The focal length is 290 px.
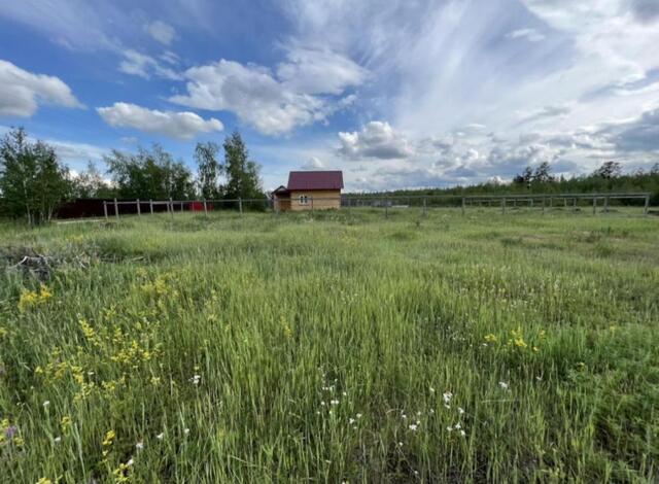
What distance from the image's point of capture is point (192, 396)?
1933 millimetres

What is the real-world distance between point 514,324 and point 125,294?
453 cm

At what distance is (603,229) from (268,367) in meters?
14.7

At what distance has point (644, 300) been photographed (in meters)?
3.72

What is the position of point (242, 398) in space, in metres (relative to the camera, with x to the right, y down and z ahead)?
(-0.58, 1.04, 1.93)

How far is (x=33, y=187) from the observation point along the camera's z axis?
1636 cm

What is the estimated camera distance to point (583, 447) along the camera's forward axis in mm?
1513

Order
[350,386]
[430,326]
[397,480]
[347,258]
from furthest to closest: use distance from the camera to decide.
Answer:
1. [347,258]
2. [430,326]
3. [350,386]
4. [397,480]

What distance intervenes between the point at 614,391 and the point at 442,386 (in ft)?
3.45

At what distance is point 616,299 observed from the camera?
384cm

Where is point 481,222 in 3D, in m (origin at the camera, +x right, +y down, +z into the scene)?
(8.03, -1.01, 15.37)

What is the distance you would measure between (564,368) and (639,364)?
0.44 m

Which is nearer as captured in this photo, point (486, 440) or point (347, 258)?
point (486, 440)

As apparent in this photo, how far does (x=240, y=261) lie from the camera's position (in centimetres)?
566

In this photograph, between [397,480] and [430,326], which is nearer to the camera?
[397,480]

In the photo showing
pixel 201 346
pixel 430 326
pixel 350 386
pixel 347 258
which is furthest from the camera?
pixel 347 258

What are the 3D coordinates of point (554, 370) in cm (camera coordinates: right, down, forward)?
(171, 98, 221)

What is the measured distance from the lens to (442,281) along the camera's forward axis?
4.48m

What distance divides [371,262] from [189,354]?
3.91 meters

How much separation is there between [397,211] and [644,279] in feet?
66.5

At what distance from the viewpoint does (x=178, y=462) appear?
1423mm

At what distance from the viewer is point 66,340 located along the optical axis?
271 cm
